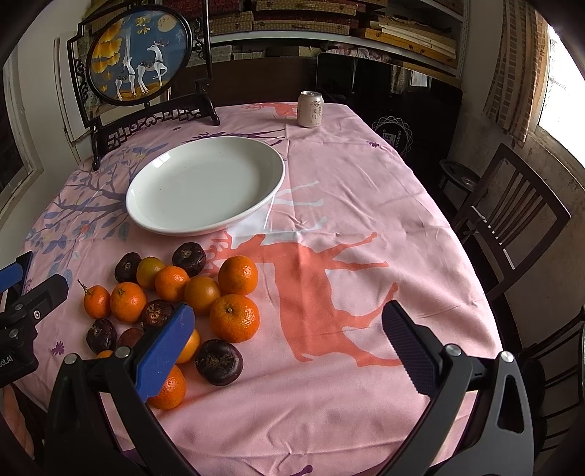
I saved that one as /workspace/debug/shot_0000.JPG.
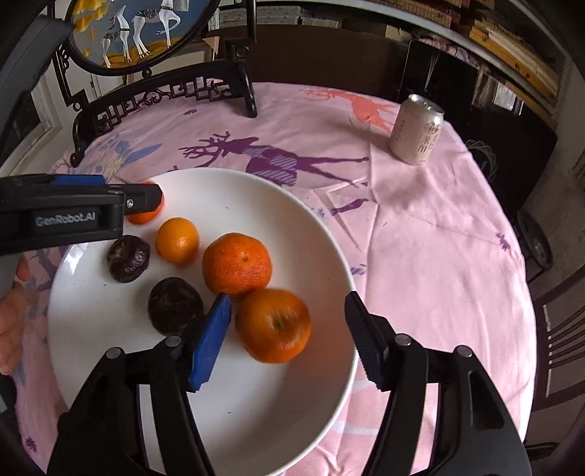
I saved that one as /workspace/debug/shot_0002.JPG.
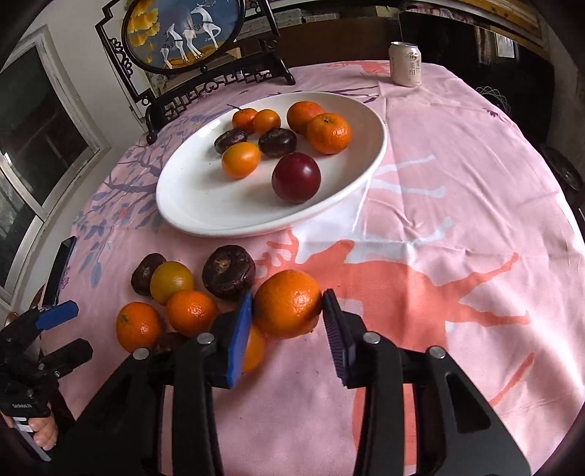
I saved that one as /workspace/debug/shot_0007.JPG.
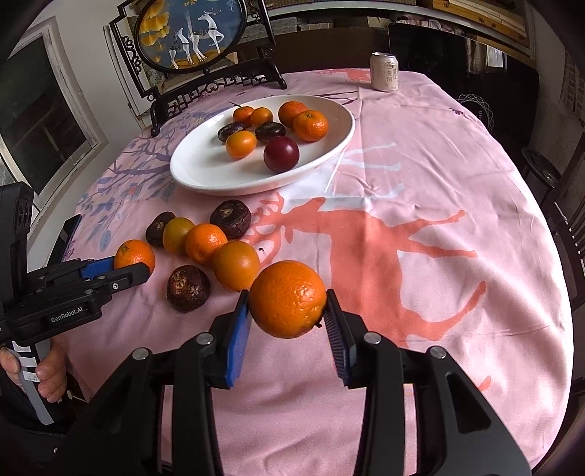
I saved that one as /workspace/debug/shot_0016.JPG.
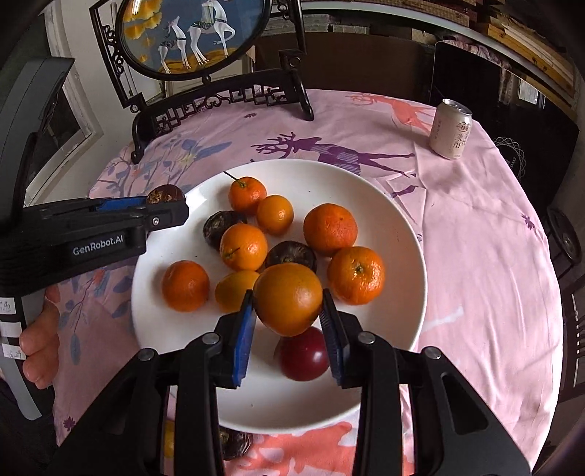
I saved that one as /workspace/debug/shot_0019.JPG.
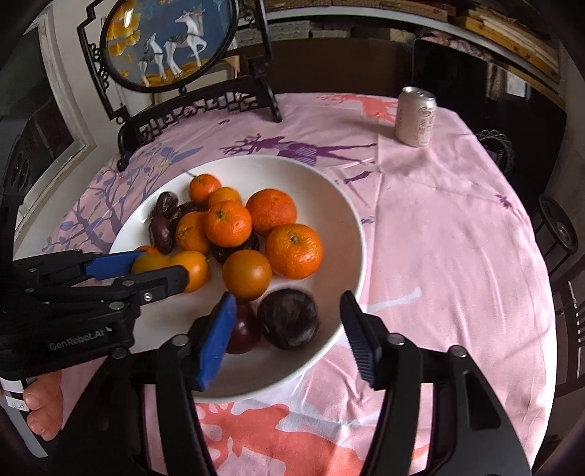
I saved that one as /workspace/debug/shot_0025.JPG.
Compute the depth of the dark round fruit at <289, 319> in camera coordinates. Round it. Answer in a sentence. It's roughly 0.13 metres from the lens.
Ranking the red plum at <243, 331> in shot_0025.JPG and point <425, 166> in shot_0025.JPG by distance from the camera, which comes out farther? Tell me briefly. Farther: point <425, 166> in shot_0025.JPG
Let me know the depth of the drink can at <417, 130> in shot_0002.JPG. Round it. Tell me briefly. About 0.23 metres from the camera.
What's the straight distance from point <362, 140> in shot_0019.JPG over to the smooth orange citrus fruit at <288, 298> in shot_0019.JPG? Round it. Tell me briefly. 0.30 metres
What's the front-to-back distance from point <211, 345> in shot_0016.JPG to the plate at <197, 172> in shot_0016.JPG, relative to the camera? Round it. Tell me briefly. Estimated 0.20 metres.
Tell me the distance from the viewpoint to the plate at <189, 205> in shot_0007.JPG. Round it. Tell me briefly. Close to 0.21 metres.
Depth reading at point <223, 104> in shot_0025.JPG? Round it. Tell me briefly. 0.41 metres from the camera.
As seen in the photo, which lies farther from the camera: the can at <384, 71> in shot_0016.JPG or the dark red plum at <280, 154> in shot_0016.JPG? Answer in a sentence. That would be the can.
